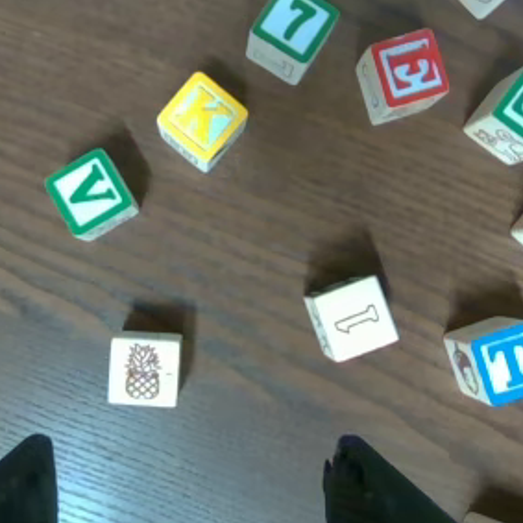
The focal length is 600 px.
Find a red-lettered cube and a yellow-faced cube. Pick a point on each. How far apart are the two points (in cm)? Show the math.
Red-lettered cube: at (401, 67), depth ~ 26.5 cm
Yellow-faced cube: at (206, 117), depth ~ 26.6 cm
Difference in the image plane ~ 8.9 cm
Depth difference = 26.6 - 26.5 = 0.1 cm
Total distance = sqrt(difference in the image plane**2 + depth difference**2) = sqrt(8.9**2 + 0.1**2) = 8.9 cm
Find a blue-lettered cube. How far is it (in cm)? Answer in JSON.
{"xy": [501, 366], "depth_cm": 26.0}
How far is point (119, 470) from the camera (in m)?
0.292
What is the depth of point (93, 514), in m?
0.292
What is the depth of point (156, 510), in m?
0.291
